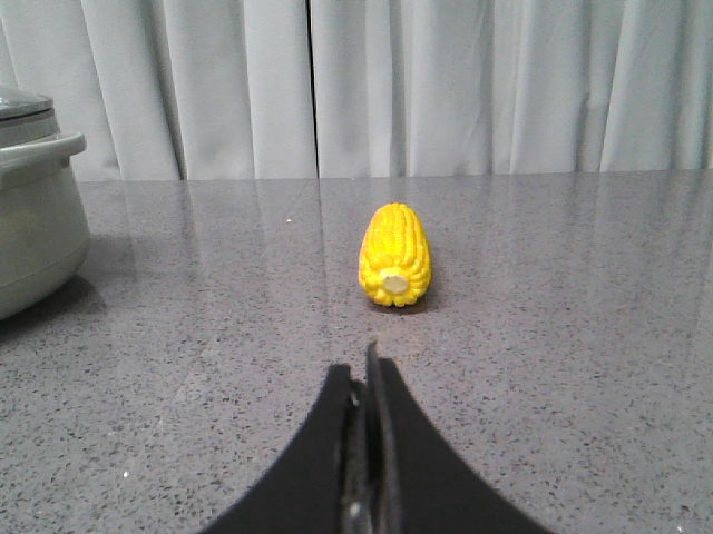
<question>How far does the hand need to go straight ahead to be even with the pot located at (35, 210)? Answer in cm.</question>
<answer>In the gripper's forward direction, the gap from the tips to the pot located at (35, 210) measures 25.4cm.</answer>
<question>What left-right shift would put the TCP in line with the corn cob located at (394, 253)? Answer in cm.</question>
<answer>Lining my fingers up with the corn cob located at (394, 253) takes a sideways move of 2.4cm to the right.</answer>
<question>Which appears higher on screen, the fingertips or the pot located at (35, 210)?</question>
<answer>The pot located at (35, 210) is higher in the 2D image.</answer>
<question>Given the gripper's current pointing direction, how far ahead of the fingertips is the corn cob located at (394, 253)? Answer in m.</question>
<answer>For the fingertips to be even with the corn cob located at (394, 253), the arm must advance 0.253m.</answer>
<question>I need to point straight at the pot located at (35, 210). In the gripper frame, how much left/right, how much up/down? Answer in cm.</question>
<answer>The in-plane displacement from the gripper axis to the pot located at (35, 210) amounts to 21.6cm to the left and 3.1cm down.</answer>
